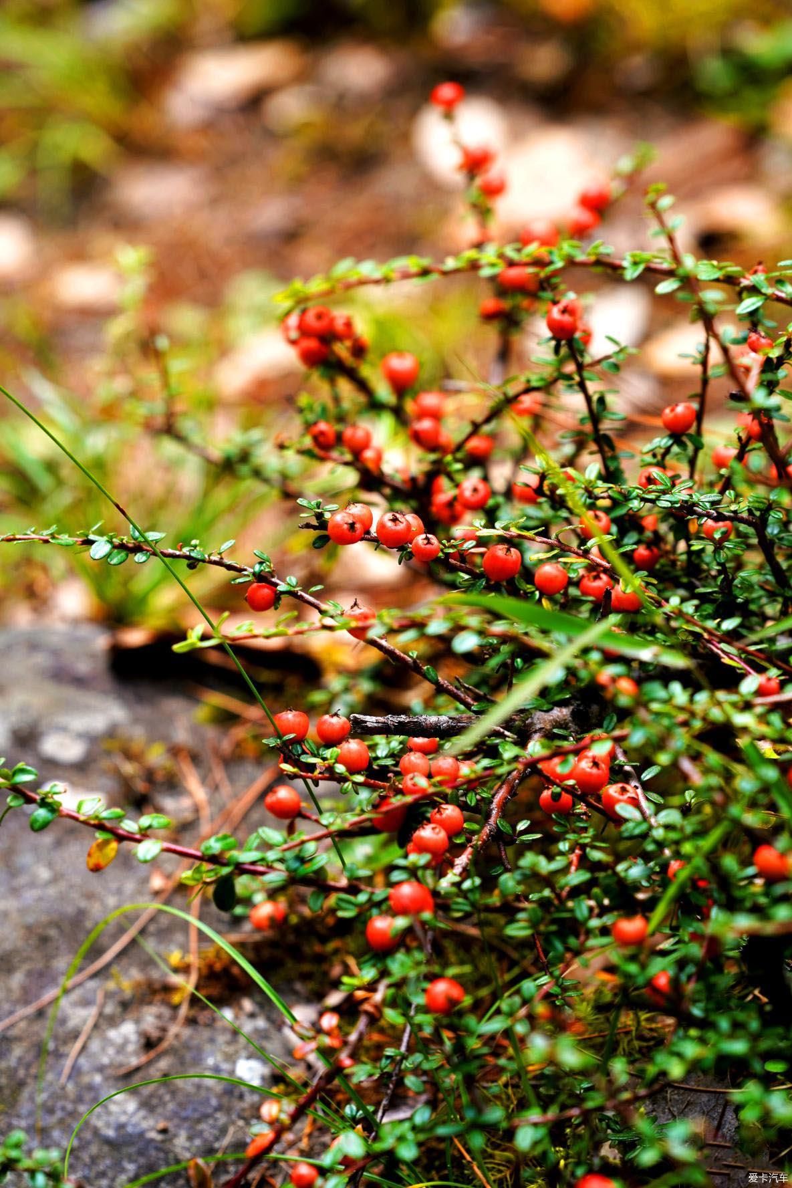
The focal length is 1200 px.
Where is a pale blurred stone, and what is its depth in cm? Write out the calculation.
Pixel: (229, 79)
Opposite edges: (165, 102), (302, 51)
Apparent size = √((302 - 165)² + (102 - 51)²) = 146 px
Physical size ≈ 7.6 cm
Distance = focal length · physical size / apparent size = 1200 · 7.6 / 146 = 62.5 cm
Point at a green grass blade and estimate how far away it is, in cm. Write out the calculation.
Pixel: (569, 625)
Opposite edges: (448, 594), (688, 666)
Apparent size = √((688 - 448)² + (666 - 594)²) = 251 px
Physical size ≈ 4.5 cm
Distance = focal length · physical size / apparent size = 1200 · 4.5 / 251 = 21.5 cm
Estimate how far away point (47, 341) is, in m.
0.492
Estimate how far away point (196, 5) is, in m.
0.671
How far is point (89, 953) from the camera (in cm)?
28.8
